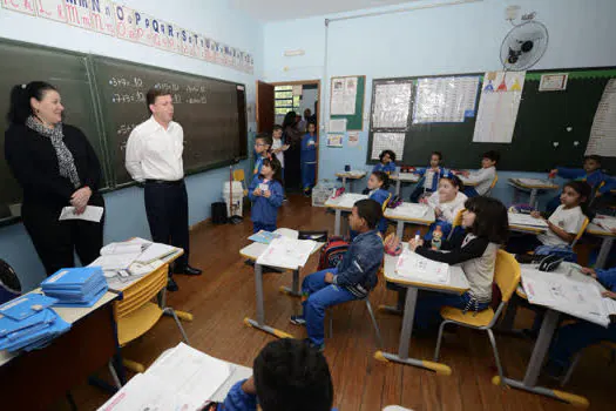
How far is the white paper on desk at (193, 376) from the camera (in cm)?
95.3
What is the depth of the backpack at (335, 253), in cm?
227.3
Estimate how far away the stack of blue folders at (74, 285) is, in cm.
120.8
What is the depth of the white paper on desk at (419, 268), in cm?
177.2
